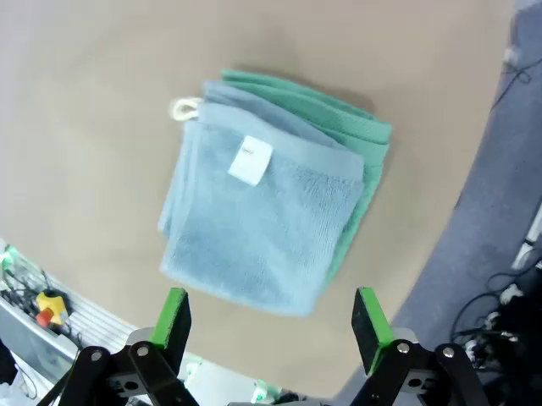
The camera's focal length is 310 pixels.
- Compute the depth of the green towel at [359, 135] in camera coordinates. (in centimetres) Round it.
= 24
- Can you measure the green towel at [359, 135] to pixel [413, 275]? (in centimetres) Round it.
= 17
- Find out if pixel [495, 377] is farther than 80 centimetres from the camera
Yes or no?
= Yes
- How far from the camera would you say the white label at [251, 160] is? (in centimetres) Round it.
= 25
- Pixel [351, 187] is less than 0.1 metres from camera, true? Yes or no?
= No
